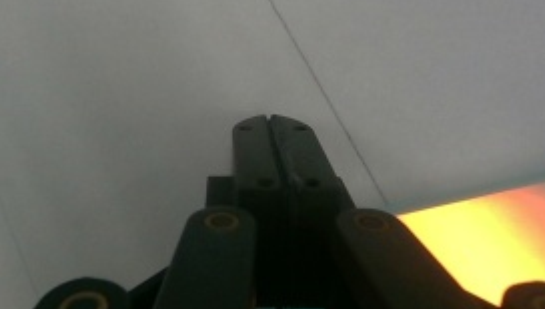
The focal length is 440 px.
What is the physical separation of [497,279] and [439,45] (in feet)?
0.19

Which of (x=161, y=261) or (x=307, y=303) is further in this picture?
(x=161, y=261)

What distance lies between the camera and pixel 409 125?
0.11 meters

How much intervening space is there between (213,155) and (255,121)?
0.01 metres

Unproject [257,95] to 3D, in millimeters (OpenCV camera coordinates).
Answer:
(-4, -16, 114)

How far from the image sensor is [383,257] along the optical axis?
0.07 metres

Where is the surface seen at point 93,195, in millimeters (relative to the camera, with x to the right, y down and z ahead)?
(-48, 11, 113)

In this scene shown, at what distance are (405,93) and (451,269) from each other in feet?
0.14

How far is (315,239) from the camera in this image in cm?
7.8

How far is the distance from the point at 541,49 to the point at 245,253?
0.09 metres

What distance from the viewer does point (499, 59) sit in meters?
0.11

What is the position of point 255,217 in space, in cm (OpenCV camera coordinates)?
(-0.3, 1.1, 7.6)

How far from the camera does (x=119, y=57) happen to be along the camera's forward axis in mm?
116

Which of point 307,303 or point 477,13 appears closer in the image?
point 307,303

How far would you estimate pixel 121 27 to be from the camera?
116 mm

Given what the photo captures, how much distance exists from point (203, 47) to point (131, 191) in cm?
4.3

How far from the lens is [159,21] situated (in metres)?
0.12

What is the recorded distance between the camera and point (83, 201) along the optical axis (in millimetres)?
113

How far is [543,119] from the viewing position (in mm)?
111
